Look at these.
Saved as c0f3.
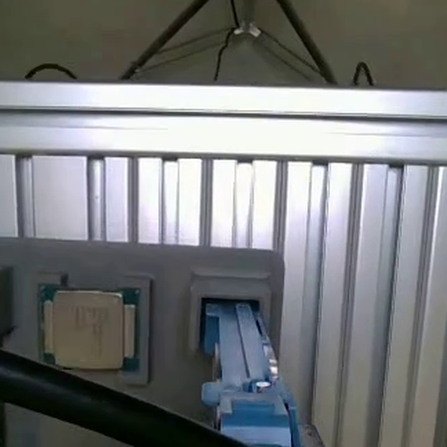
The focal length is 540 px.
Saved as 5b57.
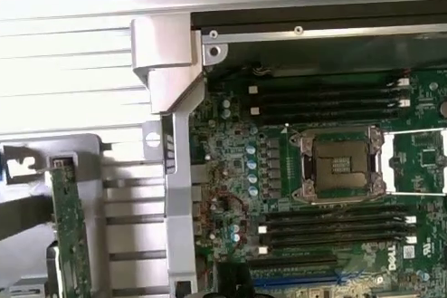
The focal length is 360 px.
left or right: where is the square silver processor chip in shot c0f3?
left

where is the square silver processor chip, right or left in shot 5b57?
right

